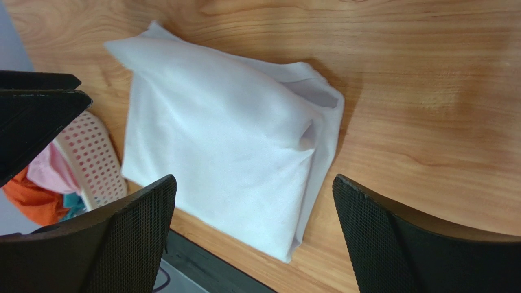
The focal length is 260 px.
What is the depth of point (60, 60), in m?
0.477
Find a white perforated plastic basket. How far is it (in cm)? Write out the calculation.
Position in the image: (82, 143)
Opposite edges: (72, 170), (113, 149)
Size in the image = √((113 - 72)² + (170 - 149)²) = 46 px
Actual size ≈ 7.8 cm
Distance = focal length × actual size / size in the image = 260 × 7.8 / 46 = 44.1 cm
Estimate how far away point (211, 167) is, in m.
0.276
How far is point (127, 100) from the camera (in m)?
0.390
